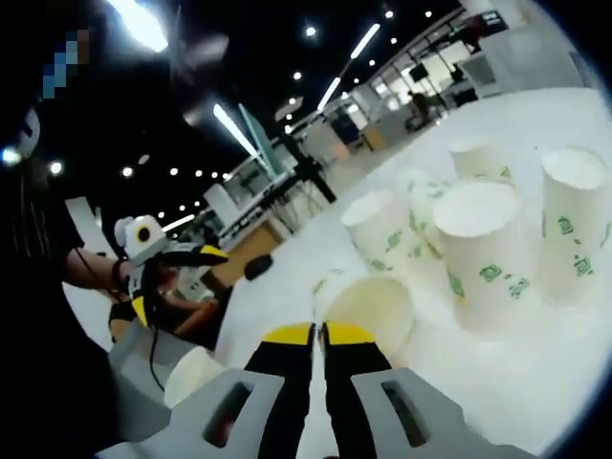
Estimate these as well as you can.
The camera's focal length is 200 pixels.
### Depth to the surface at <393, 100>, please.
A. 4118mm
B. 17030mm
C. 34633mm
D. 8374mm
A.

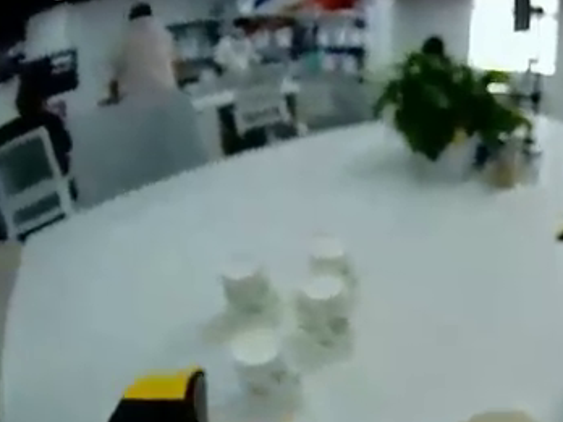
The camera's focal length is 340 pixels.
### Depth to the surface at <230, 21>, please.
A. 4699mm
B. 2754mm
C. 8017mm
A.

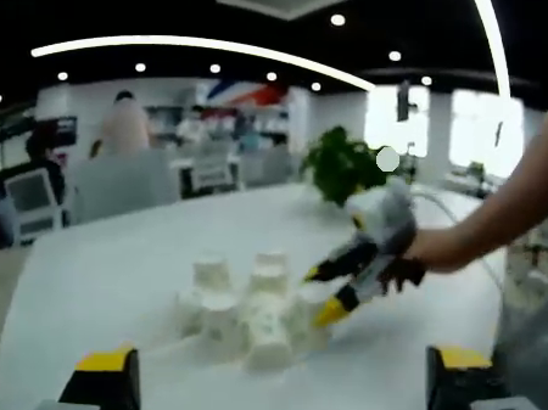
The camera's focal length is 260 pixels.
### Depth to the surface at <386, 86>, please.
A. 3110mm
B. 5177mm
B.

